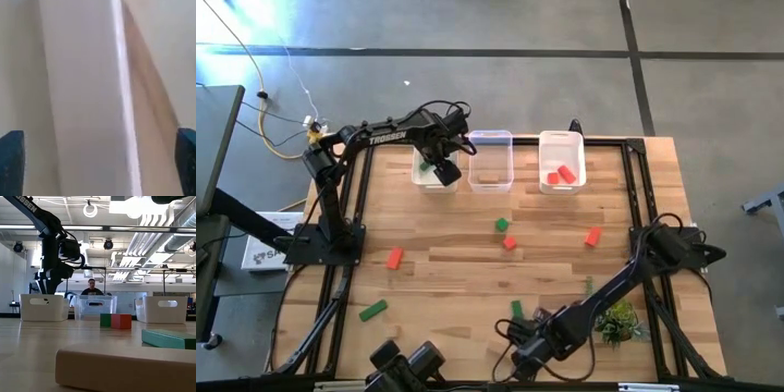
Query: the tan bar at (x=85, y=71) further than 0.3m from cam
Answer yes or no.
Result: No.
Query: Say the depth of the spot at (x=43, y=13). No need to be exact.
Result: Around 0.13m.
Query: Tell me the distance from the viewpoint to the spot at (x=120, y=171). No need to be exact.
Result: Around 0.13m.
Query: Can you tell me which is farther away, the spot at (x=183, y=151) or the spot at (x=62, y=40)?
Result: The spot at (x=62, y=40).
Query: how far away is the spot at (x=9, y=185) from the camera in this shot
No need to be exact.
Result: Around 0.09m.
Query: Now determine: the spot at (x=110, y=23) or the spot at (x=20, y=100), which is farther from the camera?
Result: The spot at (x=20, y=100).
